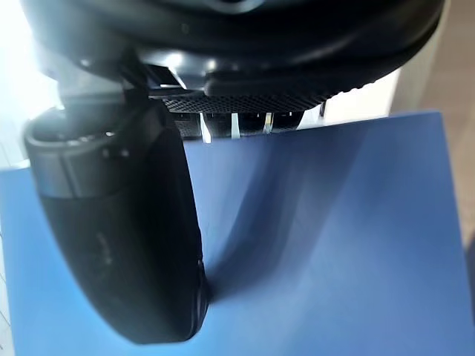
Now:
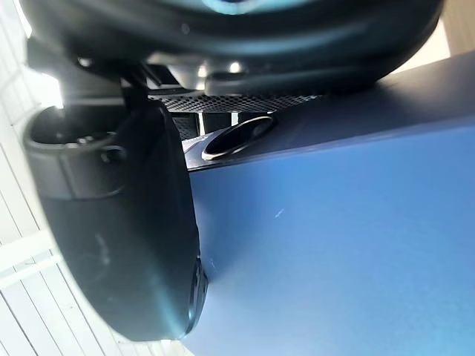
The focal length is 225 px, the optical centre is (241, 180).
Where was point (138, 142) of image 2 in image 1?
on the gripper
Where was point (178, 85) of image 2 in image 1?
on the gripper
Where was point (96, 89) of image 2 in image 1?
moved
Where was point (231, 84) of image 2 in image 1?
on the gripper
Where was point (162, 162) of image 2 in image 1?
on the gripper
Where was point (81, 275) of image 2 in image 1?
on the gripper
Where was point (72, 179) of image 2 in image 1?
on the gripper
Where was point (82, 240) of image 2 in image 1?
on the gripper
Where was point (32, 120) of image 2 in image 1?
on the gripper
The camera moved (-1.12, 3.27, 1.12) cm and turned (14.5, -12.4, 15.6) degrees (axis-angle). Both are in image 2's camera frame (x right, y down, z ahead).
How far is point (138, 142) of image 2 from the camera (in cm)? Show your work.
In image 1: it moves with the camera, so can't triangulate
Estimated depth ≈ 5.4 cm
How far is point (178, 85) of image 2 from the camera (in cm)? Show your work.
In image 1: it moves with the camera, so can't triangulate
Estimated depth ≈ 6.8 cm
